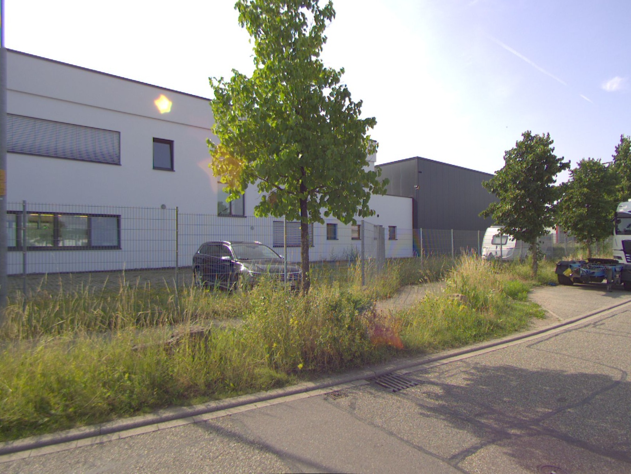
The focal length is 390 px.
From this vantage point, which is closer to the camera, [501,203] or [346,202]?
[346,202]

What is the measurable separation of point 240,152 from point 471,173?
3930 cm

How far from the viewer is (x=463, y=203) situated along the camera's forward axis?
38.6m

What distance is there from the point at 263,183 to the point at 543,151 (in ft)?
46.1

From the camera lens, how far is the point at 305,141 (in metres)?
4.94

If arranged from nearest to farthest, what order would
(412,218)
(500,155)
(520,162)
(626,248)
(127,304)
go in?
(127,304)
(520,162)
(500,155)
(626,248)
(412,218)

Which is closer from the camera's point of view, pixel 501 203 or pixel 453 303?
pixel 453 303

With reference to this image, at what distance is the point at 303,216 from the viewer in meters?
5.39

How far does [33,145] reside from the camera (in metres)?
16.7

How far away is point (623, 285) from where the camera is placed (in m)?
13.7

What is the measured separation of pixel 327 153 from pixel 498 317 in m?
5.00

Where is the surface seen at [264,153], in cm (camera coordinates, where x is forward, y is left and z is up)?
(525, 69, 108)

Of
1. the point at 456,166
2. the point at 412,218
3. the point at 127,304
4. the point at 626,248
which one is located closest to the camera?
the point at 127,304

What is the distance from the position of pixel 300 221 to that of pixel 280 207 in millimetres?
508

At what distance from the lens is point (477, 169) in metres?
40.7

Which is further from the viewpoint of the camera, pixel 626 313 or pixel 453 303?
pixel 626 313

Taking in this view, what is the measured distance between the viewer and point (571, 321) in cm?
793

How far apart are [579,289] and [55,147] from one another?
2132 cm

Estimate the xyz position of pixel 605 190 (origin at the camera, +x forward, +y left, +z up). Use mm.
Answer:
(20723, -15467, 2380)

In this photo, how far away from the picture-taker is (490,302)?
8.17 meters

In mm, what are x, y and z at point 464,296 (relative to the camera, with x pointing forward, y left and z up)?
(7276, -2797, -1060)

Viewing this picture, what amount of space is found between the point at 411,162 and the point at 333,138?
30190mm

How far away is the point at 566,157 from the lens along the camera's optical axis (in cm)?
1487
